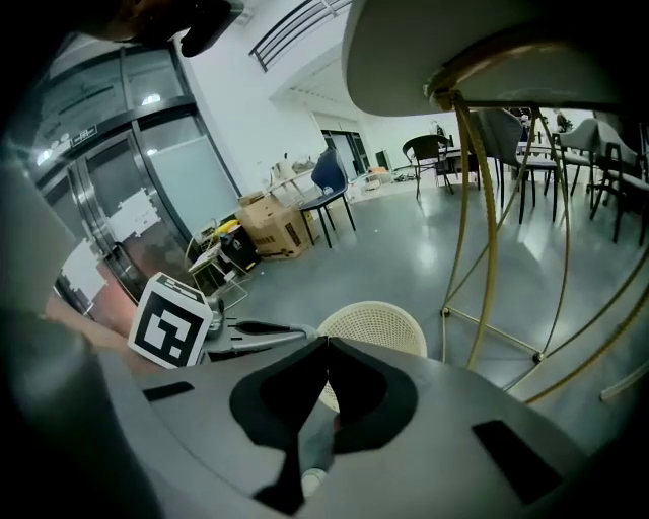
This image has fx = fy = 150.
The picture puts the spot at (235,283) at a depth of 1.74 m.
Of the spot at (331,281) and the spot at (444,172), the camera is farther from the spot at (444,172).
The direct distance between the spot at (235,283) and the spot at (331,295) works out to 1.41 m.
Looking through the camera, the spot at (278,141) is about 2.24 m away.
